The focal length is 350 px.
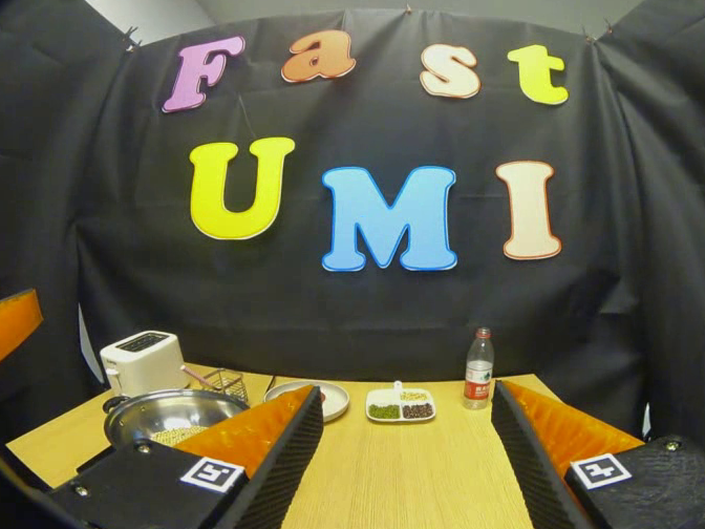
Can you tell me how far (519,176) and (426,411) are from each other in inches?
27.62

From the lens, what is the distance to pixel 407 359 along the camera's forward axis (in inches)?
34.23

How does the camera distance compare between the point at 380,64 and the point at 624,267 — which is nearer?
the point at 624,267

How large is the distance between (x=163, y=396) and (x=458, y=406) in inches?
26.00

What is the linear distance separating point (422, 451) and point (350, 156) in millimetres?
797

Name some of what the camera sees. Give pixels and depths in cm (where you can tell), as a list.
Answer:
- round plate (329, 397): 78.2 cm
- bottle (478, 369): 66.7 cm
- white boxy toaster (145, 360): 62.9 cm
- wire basket (223, 382)
- pot (172, 415): 55.1 cm

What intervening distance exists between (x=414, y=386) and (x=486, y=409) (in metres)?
0.22

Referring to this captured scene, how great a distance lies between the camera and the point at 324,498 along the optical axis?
16.64 inches

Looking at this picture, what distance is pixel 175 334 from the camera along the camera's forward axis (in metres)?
0.94

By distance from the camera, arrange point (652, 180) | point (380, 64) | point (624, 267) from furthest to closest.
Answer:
point (380, 64) → point (624, 267) → point (652, 180)

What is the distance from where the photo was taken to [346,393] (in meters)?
0.76

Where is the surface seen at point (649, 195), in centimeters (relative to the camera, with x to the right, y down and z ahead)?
(76.0, -19.8, 60.0)

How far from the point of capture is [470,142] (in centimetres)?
79.2

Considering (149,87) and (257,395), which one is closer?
(257,395)

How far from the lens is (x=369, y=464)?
0.52m

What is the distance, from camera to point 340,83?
834mm

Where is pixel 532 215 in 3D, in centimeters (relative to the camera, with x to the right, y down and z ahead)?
(46.3, -14.2, 77.4)

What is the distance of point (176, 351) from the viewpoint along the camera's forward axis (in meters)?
0.75
